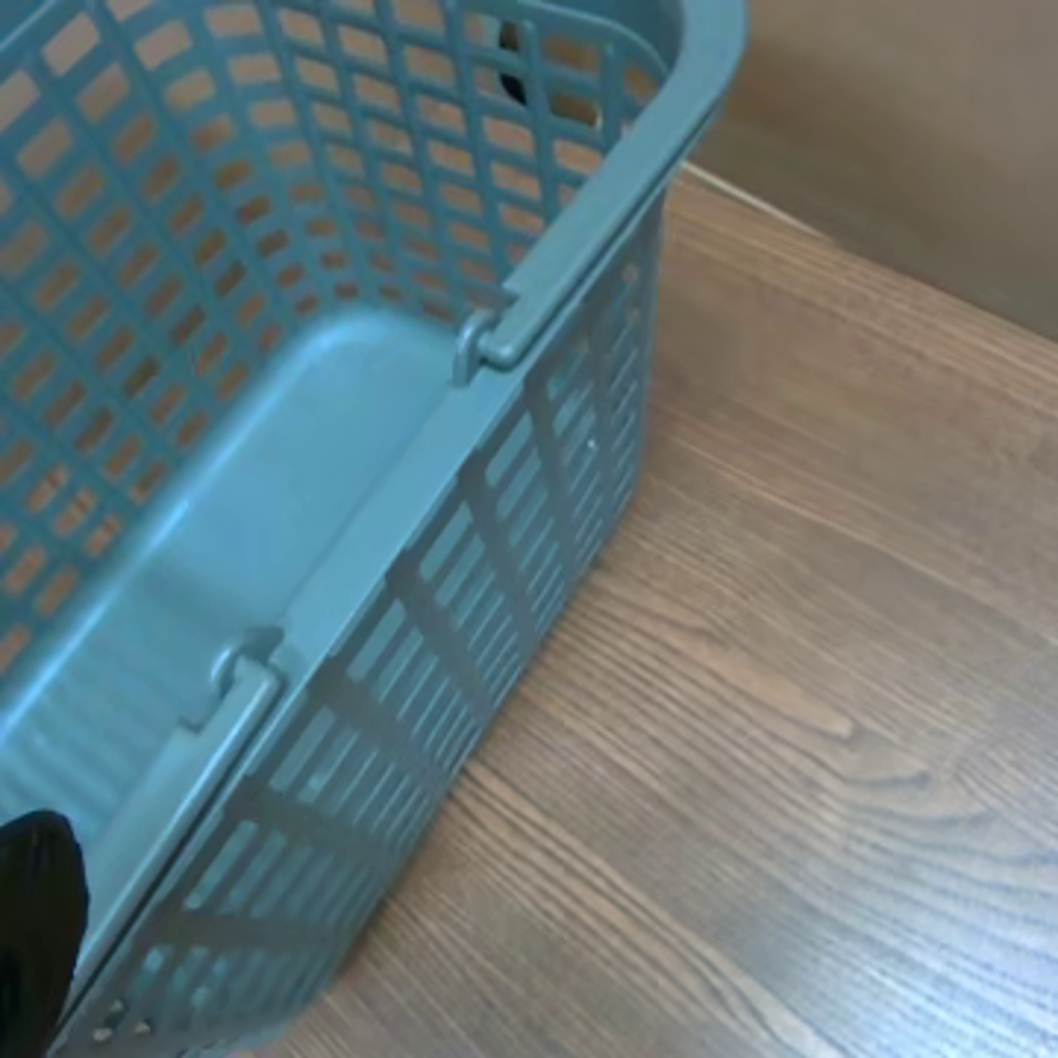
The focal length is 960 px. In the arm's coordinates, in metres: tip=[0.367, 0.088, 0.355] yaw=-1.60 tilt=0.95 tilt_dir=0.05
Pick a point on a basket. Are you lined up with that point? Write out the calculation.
Basket: at (66, 442)
Where the gripper would land, going straight down: (646, 997)
Offset right in the picture ≈ -0.273 m
Offset up in the picture ≈ 0.236 m
Picture right, in the arm's axes = (cos(yaw), sin(yaw)) = (cos(-1.60), sin(-1.60)) = (-0.029, -1.000)
Picture up, in the arm's axes = (-sin(yaw), cos(yaw)) = (1.000, -0.029)
Move = offset right × picture right + offset up × picture up = -0.273 × (-0.029, -1.000) + 0.236 × (1.000, -0.029) = (0.244, 0.266) m
Target = tip + move = (0.367, 0.088) + (0.244, 0.266) = (0.611, 0.354) m
Distance to move = √(0.244² + 0.266²) = 0.361 m
Lined up (within 0.02 m)? 0.361 ≥ 0.02, so no
